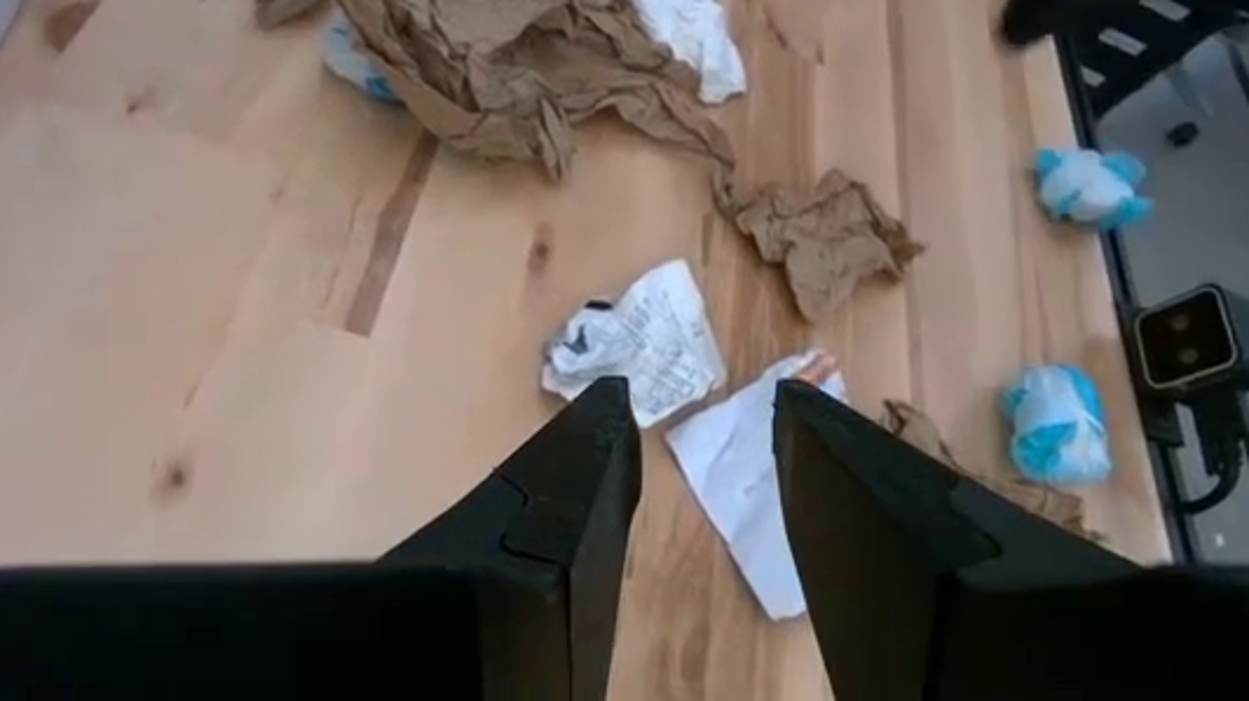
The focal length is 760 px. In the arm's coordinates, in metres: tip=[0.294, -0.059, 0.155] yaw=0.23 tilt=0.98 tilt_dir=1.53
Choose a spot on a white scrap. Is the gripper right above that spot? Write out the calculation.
White scrap: pixel (645, 336)
Where the gripper would land: (482, 608)
Error right in the image ~ 0.046 m
Error up in the image ~ 0.096 m
Image right, in the arm's axes = (cos(yaw), sin(yaw)) = (cos(0.23), sin(0.23)) = (0.974, 0.228)
Image up, in the arm's axes = (-sin(yaw), cos(yaw)) = (-0.228, 0.974)
Move = error right * image right + error up * image up = 0.046 * (0.974, 0.228) + 0.096 * (-0.228, 0.974) = (0.023, 0.104) m
Goal = tip + move = (0.294, -0.059) + (0.023, 0.104) = (0.317, 0.045) m
Distance to move = sqrt(0.023**2 + 0.104**2) = 0.107 m
Lined up (within 0.02 m)? 0.107 >= 0.02, so no
